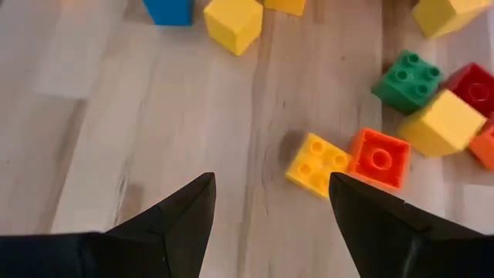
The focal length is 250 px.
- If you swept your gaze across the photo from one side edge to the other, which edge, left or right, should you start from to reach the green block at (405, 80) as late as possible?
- Left.
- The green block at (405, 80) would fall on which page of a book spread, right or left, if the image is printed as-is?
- Right.
